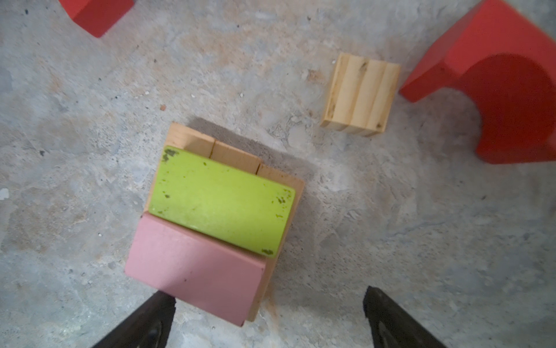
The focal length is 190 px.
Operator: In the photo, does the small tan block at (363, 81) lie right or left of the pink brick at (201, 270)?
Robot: right
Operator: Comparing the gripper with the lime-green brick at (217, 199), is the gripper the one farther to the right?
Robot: Yes.
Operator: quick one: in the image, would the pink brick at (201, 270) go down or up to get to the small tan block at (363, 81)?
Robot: up
